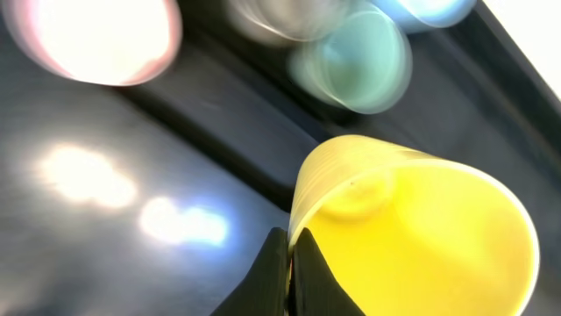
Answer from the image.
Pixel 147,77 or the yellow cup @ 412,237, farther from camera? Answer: My answer is pixel 147,77.
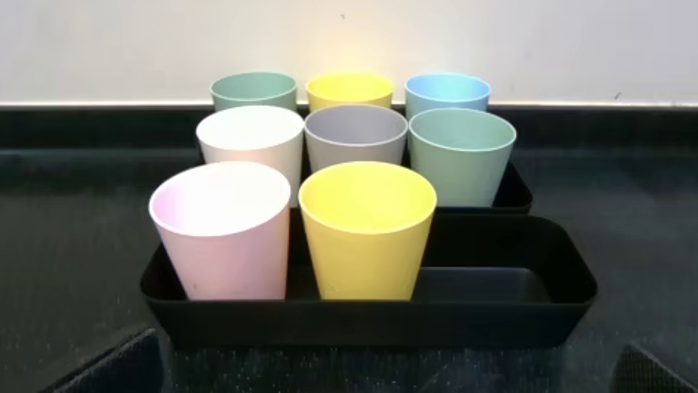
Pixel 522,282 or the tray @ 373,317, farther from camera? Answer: My answer is pixel 522,282.
